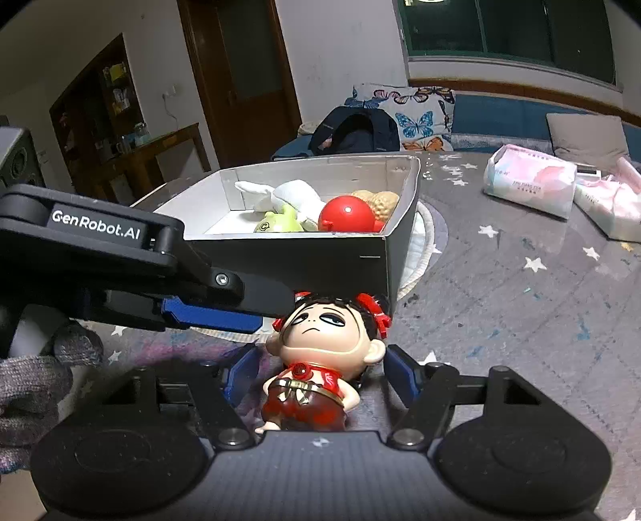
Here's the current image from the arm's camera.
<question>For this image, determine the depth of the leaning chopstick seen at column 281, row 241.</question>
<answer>This image doesn't seem to have a leaning chopstick in it.</answer>
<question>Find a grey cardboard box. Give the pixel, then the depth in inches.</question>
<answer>column 305, row 257, 7.4 inches</answer>
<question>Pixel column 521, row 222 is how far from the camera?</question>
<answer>I'd estimate 10.8 inches.</answer>
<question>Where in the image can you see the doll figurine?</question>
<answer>column 321, row 353</answer>
